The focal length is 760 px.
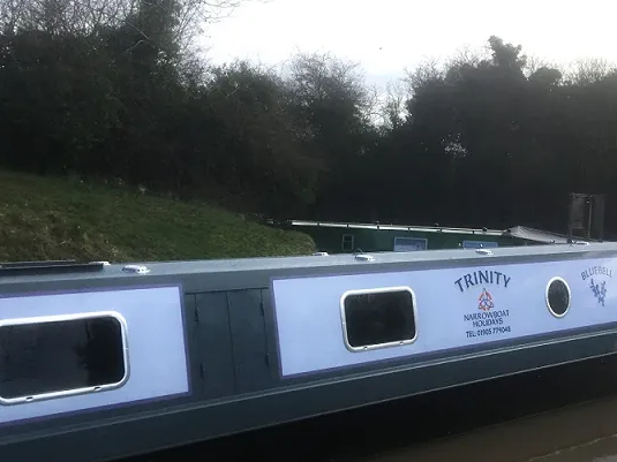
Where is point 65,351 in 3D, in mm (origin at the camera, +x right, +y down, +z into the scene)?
(-1298, 650, 4145)

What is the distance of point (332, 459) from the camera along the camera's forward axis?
5.09 meters

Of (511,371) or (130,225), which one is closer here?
(511,371)

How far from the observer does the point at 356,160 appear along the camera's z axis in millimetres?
22176

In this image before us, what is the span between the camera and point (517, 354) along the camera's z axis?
5.93 m

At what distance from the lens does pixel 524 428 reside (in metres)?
6.08

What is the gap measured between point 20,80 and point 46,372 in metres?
9.45

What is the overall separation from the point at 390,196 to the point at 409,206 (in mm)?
653

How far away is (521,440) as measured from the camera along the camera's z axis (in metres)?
5.82

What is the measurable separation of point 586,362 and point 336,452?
2648mm

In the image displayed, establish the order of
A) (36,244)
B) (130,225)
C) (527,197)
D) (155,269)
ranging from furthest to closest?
(527,197) → (130,225) → (36,244) → (155,269)

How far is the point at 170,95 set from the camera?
15196mm

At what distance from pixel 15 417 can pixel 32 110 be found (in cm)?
936

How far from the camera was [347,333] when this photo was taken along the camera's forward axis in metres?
5.19

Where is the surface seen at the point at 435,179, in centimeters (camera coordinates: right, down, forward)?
(366, -150, 2183)

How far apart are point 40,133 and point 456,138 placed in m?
12.6

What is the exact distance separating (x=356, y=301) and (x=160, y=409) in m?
1.62

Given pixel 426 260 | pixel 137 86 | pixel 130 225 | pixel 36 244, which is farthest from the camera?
pixel 137 86

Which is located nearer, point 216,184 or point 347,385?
point 347,385

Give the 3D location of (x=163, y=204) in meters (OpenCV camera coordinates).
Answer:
(-2.46, -0.44, 13.22)

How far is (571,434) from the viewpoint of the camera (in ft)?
19.7

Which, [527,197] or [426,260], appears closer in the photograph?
[426,260]

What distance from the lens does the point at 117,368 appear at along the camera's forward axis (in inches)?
169
